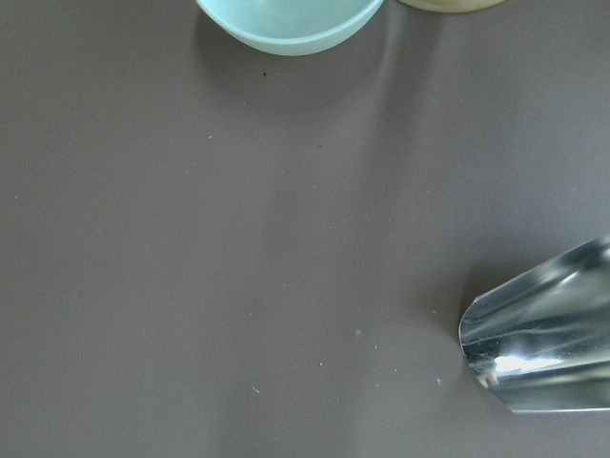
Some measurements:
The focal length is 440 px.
For this image, determine the depth of the surface at (566,340). Report lengths in millimetres. Answer: Roughly 255mm.
What is the depth value of the surface at (542,336)? Report lengths in millimetres. Answer: Depth: 260mm.
How far is the surface at (199,68) from me, looking through this camera? Report lengths in millimetres. Answer: Approximately 316mm.
Depth of the surface at (296,430) from the viewer? Report lengths in millimetres. Answer: It's about 290mm away.
depth of the surface at (563,156)
Report lengths in millimetres. Answer: It's about 283mm away.
Tell me how far into the scene the surface at (413,102) sits, measured from the camera. Report lengths in millimetres. Answer: It's roughly 297mm from the lens.
How far off is the surface at (257,16) from the surface at (296,430)? Report lengths in millimetres. Answer: That's roughly 281mm.
